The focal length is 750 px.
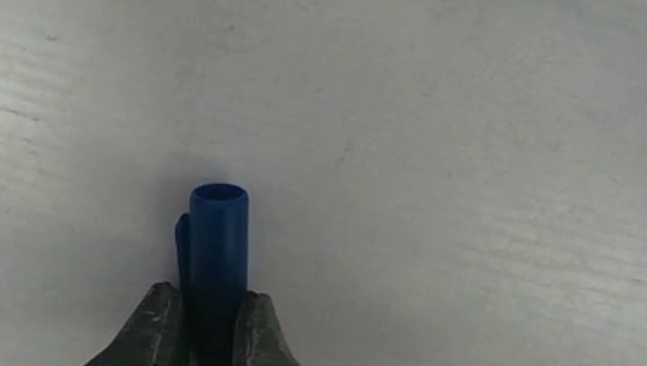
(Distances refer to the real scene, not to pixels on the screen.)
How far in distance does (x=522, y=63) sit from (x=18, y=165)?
0.096m

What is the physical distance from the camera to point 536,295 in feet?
0.539

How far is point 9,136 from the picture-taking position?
0.131 meters

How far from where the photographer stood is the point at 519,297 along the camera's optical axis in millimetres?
163

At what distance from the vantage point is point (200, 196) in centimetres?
13.5

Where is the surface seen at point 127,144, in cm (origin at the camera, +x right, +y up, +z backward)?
(-3.6, 0.7, -13.6)

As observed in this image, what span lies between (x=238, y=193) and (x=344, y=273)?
3.0 centimetres

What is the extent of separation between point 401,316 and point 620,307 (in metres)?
0.049

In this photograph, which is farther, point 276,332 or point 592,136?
point 592,136

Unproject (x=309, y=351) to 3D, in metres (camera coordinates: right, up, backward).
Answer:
(-0.003, -0.036, -0.158)

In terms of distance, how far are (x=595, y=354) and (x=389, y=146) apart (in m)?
0.071

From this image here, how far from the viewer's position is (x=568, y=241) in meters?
0.161

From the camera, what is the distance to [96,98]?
13.2cm

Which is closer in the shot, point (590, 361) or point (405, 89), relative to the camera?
point (405, 89)

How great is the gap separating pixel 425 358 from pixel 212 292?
2.11 inches

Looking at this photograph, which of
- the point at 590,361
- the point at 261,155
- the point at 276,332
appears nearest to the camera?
the point at 276,332

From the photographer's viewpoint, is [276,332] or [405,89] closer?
[276,332]

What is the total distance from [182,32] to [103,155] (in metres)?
0.027

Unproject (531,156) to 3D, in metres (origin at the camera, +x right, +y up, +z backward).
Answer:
(0.040, 0.005, -0.153)

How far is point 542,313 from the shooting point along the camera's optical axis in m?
0.166

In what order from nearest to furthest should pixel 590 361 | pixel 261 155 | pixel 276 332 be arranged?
pixel 276 332
pixel 261 155
pixel 590 361

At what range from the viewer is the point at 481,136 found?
0.149 m

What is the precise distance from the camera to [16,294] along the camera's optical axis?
0.463ft
